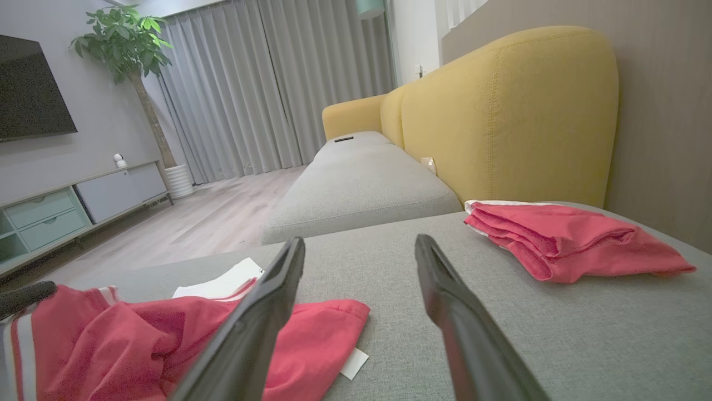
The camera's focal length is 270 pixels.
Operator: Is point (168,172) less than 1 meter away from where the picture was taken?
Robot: No
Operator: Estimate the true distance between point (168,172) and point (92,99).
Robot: 0.90 meters
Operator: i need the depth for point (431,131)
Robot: 0.99 meters
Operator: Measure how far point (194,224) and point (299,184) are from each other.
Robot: 1.47 meters
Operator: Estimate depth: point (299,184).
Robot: 1.07 meters
